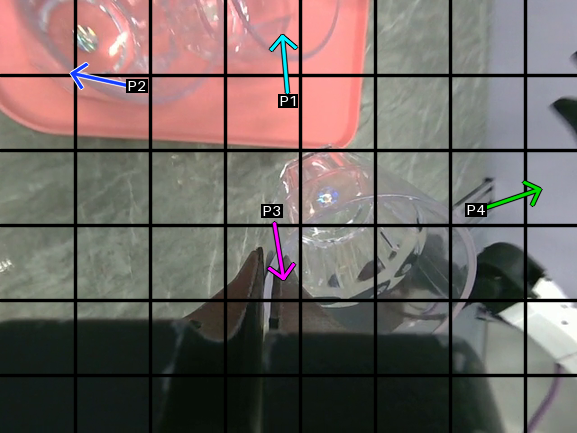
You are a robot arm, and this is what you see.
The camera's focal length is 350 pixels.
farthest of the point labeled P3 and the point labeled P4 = The point labeled P4
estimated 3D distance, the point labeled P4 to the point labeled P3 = 72.2 centimetres
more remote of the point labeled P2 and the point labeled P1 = The point labeled P1
